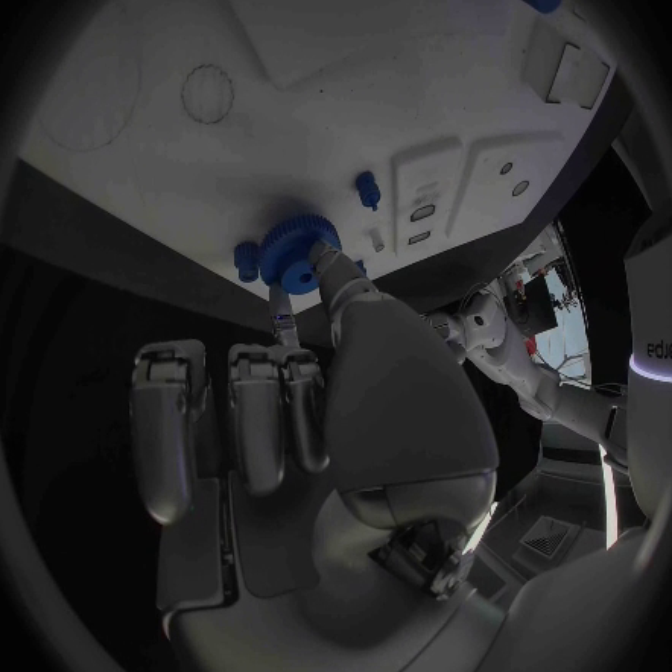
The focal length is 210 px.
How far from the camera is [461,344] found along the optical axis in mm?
340

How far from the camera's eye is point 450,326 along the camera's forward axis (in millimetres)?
339

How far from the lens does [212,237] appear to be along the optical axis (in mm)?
125

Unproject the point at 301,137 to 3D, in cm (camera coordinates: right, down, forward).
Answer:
(-1.8, -8.4, 8.7)

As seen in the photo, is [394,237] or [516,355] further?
[516,355]

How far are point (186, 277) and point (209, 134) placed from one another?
12.6 centimetres

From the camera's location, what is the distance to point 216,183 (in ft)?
0.300

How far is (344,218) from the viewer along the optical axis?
0.508ft

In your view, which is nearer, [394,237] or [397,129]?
[397,129]

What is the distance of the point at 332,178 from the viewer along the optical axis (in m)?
0.118

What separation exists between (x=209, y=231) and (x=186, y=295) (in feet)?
0.317

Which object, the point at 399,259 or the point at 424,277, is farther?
the point at 424,277

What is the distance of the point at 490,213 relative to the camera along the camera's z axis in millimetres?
181

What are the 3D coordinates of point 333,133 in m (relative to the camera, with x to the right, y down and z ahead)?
(-0.001, -0.088, 0.089)

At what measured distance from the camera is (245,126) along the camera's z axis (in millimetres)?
72

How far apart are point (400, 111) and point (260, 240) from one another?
122 millimetres

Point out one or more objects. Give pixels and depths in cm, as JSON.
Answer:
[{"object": "gear", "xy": [294, 251], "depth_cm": 14.2}]

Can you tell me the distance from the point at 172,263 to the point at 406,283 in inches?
13.11
